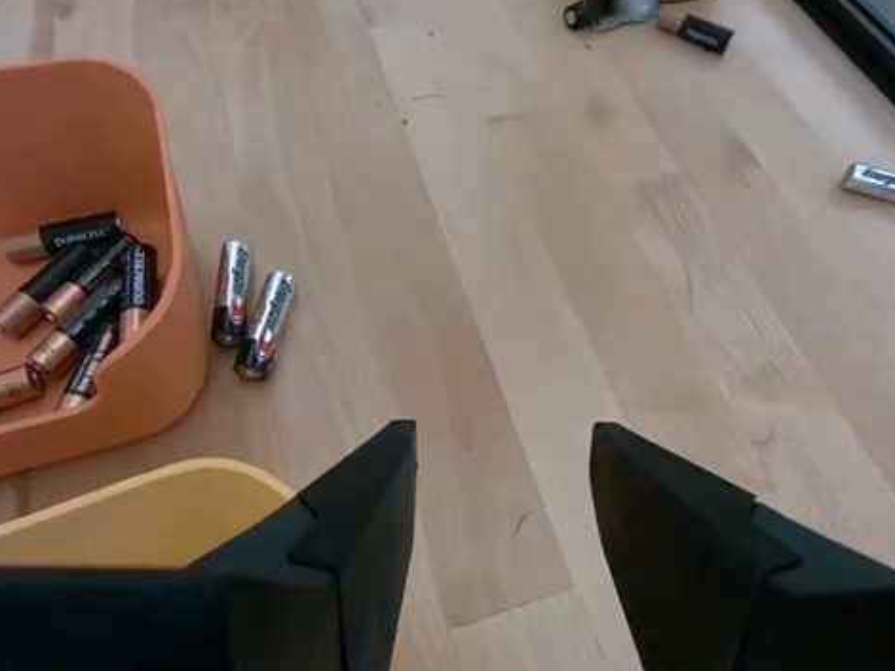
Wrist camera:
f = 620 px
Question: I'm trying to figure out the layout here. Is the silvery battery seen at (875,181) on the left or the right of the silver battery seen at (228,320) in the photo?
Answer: right

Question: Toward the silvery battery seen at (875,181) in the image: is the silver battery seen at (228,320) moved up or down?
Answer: up

